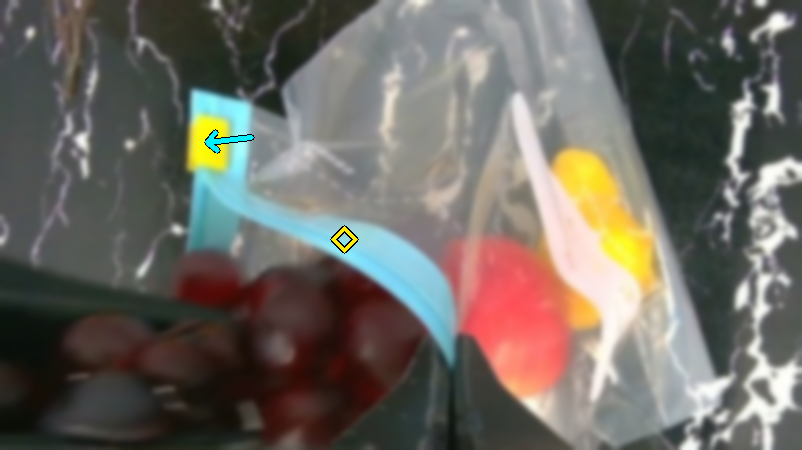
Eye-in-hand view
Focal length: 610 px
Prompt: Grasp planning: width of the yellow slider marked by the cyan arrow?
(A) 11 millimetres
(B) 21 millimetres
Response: A

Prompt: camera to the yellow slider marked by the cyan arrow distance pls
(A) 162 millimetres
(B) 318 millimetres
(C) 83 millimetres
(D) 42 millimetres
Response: A

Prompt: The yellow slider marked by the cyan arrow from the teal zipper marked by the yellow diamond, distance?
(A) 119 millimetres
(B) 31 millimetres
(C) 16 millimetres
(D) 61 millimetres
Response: D

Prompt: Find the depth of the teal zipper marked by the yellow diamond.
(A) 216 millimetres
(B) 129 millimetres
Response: B

